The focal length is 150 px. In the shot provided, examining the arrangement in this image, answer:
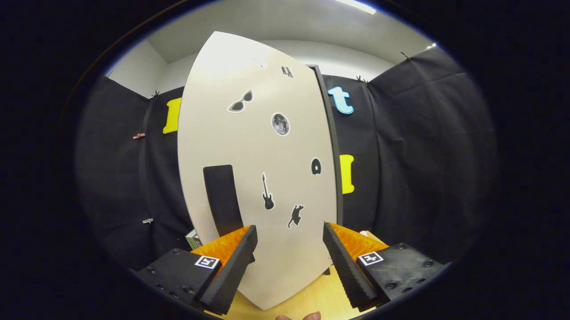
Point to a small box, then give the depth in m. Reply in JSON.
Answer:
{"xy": [192, 239], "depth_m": 0.421}

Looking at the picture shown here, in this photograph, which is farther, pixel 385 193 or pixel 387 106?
pixel 385 193

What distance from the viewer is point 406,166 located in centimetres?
81.3

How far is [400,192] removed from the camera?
890 mm

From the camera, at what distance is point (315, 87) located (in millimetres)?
360

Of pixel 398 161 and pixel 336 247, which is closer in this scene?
pixel 336 247

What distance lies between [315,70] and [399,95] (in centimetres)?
79.2

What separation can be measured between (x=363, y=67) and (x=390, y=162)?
119.1 cm

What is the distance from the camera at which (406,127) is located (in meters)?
0.737

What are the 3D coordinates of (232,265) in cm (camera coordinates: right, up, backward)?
(-3.7, -7.5, -6.9)

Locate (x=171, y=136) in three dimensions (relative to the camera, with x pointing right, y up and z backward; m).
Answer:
(-0.756, 0.216, -0.696)

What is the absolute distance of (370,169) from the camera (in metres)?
1.091

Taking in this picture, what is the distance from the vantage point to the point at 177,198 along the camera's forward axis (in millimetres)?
706

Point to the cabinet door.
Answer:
[258,178]

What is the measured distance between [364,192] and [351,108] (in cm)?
80.7

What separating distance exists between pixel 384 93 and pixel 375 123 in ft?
1.088

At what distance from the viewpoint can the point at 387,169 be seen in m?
1.022

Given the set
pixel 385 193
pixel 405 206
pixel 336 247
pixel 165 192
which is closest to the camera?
pixel 336 247

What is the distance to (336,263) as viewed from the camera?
0.087 meters
